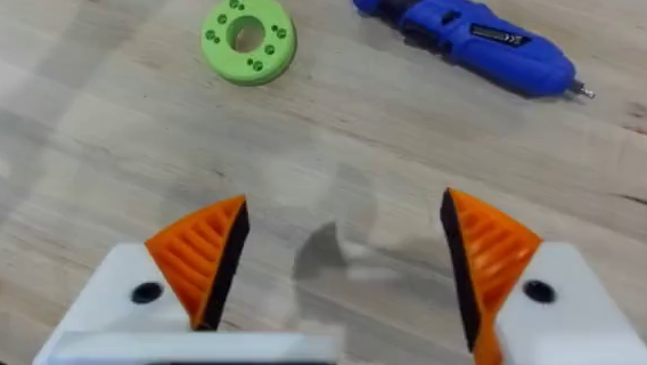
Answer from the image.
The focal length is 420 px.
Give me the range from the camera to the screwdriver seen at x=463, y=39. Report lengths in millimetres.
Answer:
361 mm.
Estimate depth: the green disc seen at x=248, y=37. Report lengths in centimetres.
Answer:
41.9 cm.
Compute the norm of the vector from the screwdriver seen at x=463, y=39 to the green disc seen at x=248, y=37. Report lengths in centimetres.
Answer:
20.6 cm.
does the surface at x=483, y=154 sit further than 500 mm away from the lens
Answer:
No.
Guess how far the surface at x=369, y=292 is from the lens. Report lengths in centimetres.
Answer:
37.7 cm.
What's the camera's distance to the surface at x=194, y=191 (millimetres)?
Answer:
407 mm.
